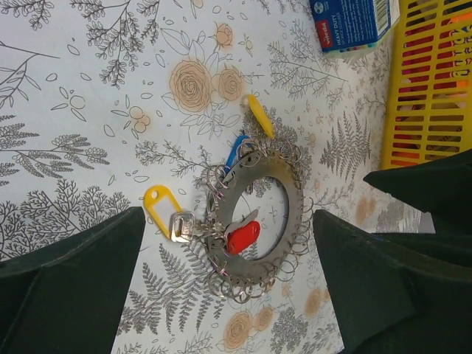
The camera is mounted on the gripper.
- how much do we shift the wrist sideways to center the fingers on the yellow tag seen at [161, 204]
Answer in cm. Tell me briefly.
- Roughly 5.0 centimeters left.
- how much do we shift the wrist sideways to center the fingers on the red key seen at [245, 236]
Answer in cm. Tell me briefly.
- Roughly 1.5 centimeters right.
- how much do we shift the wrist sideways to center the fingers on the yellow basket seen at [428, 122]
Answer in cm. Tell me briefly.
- Roughly 30.4 centimeters right.
